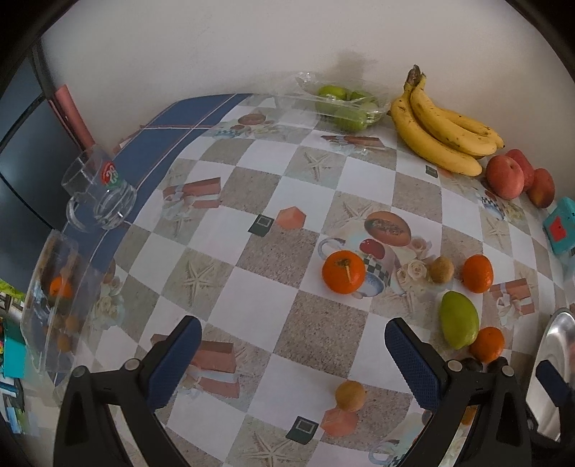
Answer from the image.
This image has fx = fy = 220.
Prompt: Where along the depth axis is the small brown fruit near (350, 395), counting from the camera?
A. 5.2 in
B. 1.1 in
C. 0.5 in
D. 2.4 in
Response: A

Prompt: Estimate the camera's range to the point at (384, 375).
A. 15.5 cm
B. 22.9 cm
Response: A

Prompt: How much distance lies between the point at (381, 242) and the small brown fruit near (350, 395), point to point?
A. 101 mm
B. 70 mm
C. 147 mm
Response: C

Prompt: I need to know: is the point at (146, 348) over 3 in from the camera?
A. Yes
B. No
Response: A

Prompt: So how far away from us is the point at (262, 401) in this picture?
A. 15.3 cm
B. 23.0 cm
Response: A

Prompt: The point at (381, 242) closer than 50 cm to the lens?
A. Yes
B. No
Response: A

